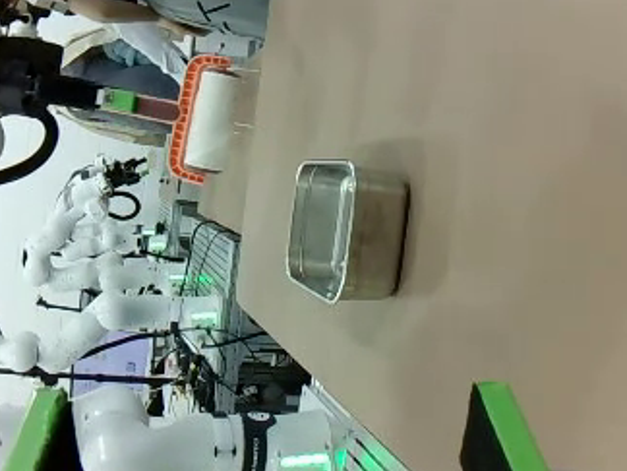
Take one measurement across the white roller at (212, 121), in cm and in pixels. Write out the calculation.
Actual span ≈ 10.2 cm
Edges: (204, 170), (220, 73)
Span in pixels = √((220 − 204)² + (170 − 73)²) = 98 px
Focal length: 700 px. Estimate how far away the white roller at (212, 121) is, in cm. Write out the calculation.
Distance = focal length × actual span / span in pixels = 700 × 10.2 / 98 = 72.9 cm
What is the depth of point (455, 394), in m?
0.497
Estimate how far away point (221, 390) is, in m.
2.148
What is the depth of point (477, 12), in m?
0.522
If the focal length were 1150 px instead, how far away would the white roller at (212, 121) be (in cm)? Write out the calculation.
Distance = focal length × actual span / span in pixels = 1150 × 10.2 / 98 = 119.7 cm
